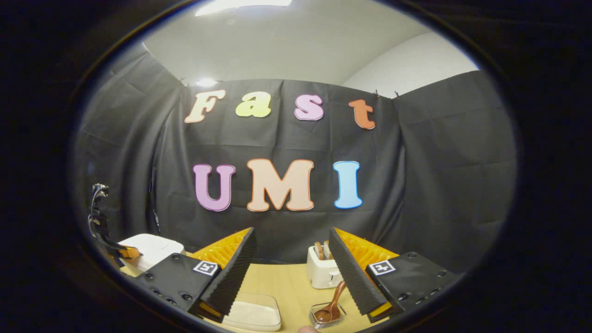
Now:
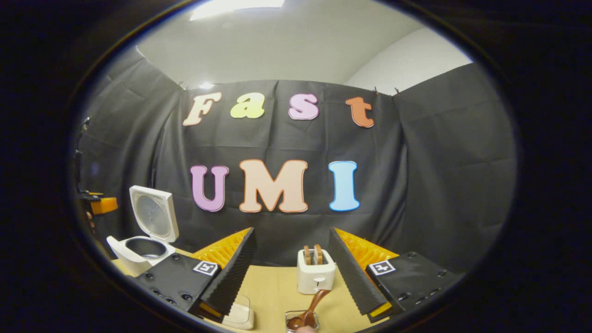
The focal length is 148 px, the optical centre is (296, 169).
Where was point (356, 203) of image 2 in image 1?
[359, 201]
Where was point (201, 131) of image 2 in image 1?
[205, 129]
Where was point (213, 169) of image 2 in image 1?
[219, 168]
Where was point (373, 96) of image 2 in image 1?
[375, 99]
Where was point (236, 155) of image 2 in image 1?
[242, 154]
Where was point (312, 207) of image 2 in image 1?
[318, 205]
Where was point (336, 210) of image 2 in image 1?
[340, 208]
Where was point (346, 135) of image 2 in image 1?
[349, 136]
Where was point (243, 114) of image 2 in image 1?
[249, 112]
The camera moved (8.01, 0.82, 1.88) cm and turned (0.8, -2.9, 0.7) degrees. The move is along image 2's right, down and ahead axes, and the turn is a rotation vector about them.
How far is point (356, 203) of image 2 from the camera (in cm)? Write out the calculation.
Match in image 1: (359, 201)
Lens distortion: too large to triangulate
Estimated depth ≈ 78.0 cm
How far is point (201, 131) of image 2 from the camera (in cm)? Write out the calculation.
Match in image 1: (205, 129)
Lens distortion: too large to triangulate
Estimated depth ≈ 80.8 cm
